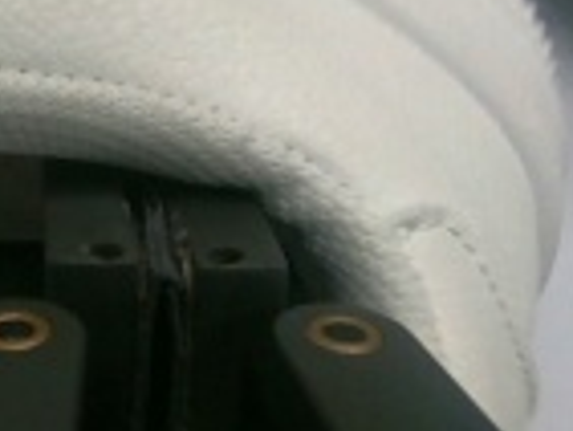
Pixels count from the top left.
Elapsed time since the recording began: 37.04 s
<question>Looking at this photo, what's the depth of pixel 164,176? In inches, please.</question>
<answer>3.9</answer>
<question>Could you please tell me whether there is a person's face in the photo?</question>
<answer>No, there is no face in the photo.</answer>
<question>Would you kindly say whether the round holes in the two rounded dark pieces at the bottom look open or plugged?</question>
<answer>They look open.</answer>
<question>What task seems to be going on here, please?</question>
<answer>A dark gripper seems to be reaching for or handling a white, stitched, leather-like item.</answer>
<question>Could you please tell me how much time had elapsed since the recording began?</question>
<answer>The elapsed time was 37.04 s.</answer>
